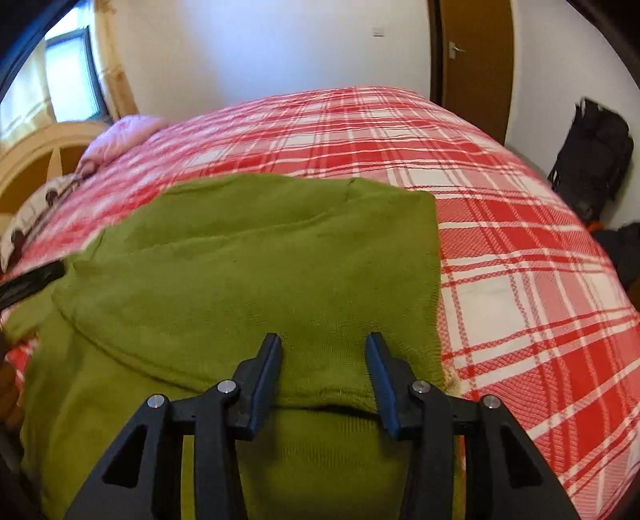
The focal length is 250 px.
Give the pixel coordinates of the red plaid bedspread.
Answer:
(520,240)

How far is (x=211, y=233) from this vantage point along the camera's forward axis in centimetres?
19.2

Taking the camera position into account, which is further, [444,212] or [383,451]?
[444,212]

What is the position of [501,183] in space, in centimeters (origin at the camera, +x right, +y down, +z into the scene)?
(21.0, -10.9, 21.8)

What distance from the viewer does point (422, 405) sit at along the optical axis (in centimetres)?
6.6

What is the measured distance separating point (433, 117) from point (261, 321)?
1.798ft

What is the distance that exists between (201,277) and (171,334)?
0.05 metres

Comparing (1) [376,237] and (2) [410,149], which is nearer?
(1) [376,237]

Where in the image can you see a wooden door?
(476, 52)

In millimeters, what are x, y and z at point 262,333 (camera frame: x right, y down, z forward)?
(-32, 32, 127)

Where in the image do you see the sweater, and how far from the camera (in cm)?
(260, 272), 15.5 cm

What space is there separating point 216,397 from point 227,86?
90.72 inches

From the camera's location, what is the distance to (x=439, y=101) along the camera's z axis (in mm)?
1507

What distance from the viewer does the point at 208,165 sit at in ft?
1.07

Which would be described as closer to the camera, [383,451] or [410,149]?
[383,451]

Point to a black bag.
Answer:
[592, 152]

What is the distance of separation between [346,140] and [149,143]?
99.7cm

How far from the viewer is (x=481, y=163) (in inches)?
9.95

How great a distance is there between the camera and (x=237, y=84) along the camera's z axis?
150.0 cm

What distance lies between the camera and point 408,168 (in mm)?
247

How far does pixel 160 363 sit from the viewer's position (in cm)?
11.7
